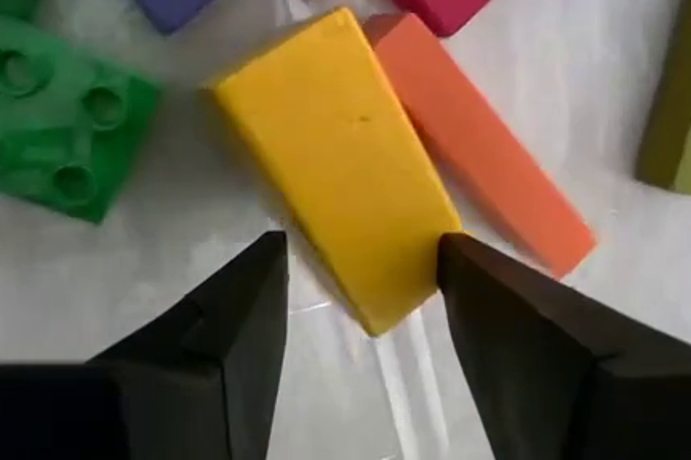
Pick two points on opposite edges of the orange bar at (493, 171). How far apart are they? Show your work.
Real span ≈ 7.9 cm
Opposite edges: (370, 18), (573, 269)
Span in pixels = sqrt((573 - 370)^2 + (269 - 18)^2) = 323 px
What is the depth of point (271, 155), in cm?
9.2
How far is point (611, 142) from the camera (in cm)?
14.1
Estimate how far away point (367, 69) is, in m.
0.093
